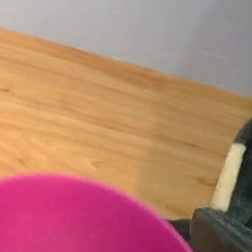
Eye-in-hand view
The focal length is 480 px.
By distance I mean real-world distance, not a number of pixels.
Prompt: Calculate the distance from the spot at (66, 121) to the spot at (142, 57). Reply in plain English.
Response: From the spot at (66, 121) to the spot at (142, 57) it is 0.121 m.

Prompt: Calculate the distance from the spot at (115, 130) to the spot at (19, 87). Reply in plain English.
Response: From the spot at (115, 130) to the spot at (19, 87) it is 0.098 m.

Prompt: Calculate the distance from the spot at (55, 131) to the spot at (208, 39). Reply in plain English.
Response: From the spot at (55, 131) to the spot at (208, 39) it is 0.171 m.

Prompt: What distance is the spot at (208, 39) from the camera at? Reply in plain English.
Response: The range from the camera to the spot at (208, 39) is 0.463 m.

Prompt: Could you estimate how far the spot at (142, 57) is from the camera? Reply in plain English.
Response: From the lens, the spot at (142, 57) is about 0.488 m away.

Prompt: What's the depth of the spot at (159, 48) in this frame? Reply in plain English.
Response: The z-distance from the camera to the spot at (159, 48) is 0.478 m.

